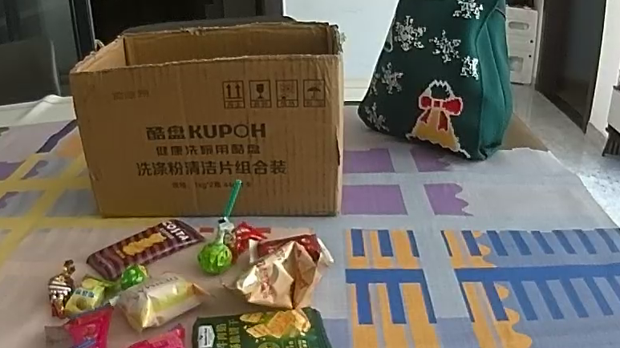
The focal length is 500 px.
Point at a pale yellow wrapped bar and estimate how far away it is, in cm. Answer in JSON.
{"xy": [159, 300], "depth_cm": 32.1}
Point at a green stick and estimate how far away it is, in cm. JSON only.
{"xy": [216, 248], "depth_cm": 37.5}
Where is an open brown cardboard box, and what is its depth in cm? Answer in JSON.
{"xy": [215, 151], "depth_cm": 41.1}
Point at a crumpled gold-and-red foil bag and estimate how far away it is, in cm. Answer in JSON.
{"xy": [283, 276], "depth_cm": 32.3}
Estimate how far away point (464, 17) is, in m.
0.470
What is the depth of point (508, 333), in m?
0.310
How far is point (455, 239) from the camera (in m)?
0.407
